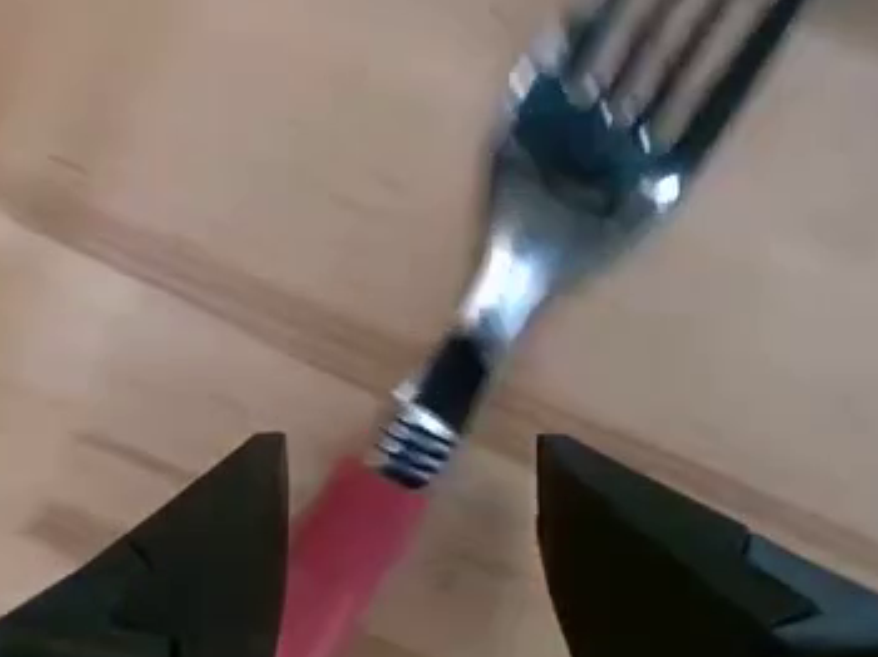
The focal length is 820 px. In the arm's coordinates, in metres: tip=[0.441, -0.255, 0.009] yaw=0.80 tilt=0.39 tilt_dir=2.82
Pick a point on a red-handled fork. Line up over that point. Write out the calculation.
Red-handled fork: pixel (354, 545)
Going straight down, the gripper lands at: (425, 453)
Error right in the image ≈ -0.011 m
Error up in the image ≈ -0.013 m
Image right, in the arm's axes = (cos(yaw), sin(yaw)) = (cos(0.80), sin(0.80)) = (0.697, 0.717)
Image up, in the arm's axes = (-sin(yaw), cos(yaw)) = (-0.717, 0.697)
Move = error right · image right + error up · image up = -0.011 · (0.697, 0.717) + (-0.013) · (-0.717, 0.697) = (0.002, -0.017) m
New position = tip + move = (0.441, -0.255) + (0.002, -0.017) = (0.443, -0.272) m
Length of the move = √(0.002² + (-0.017)²) = 0.017 m
Already lined up (within 0.02 m)? 0.017 < 0.02, so yes
